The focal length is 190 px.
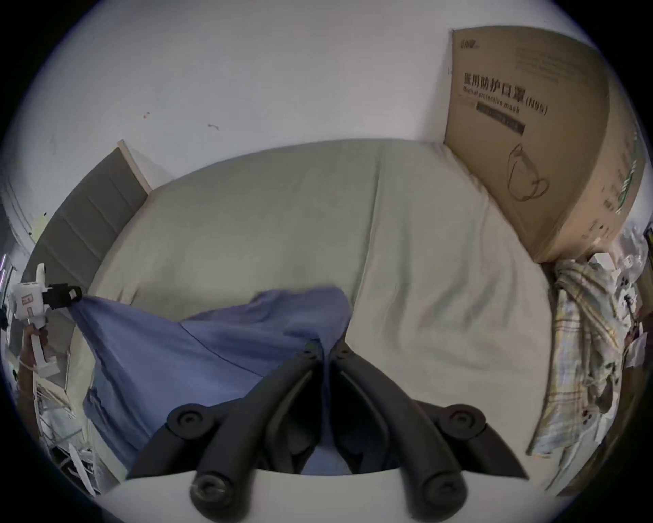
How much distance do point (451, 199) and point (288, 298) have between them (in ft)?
1.33

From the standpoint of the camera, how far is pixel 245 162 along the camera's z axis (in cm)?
62.7

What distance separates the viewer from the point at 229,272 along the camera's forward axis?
1.055 feet

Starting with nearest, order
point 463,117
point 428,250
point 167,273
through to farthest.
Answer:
point 428,250 < point 167,273 < point 463,117

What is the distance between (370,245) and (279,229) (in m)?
0.18

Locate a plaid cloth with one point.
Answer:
[582,353]

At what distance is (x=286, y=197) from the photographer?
0.43 m

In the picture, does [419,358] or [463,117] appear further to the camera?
[463,117]

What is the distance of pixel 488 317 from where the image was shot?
217mm

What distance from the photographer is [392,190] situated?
404 mm

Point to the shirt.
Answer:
(212, 347)

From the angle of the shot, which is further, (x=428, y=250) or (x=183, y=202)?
(x=183, y=202)

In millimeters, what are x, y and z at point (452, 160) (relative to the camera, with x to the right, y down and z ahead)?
(415, -332, 492)

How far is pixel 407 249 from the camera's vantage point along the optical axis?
1.002 ft

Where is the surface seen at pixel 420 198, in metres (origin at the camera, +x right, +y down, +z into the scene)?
(0.207, -0.140, 0.381)

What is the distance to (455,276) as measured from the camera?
0.26 m

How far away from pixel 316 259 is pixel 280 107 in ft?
2.02

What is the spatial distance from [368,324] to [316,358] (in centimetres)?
16.9

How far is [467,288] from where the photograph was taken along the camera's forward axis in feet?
0.82
